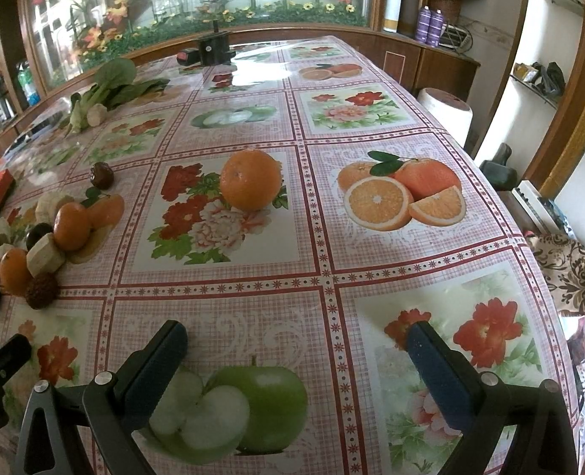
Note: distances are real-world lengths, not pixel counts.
Input: Any idea how far the spot at pixel (413, 38) is from the spot at pixel (391, 45)?
Output: Straight line: 18.9 cm.
Input: Any idea how far the spot at pixel (214, 127) is from the spot at pixel (409, 424)?
Output: Straight line: 26.2 cm.
Input: Any idea how far the spot at pixel (170, 92) is from the spot at pixel (239, 188)?
Output: Straight line: 28.3 cm.
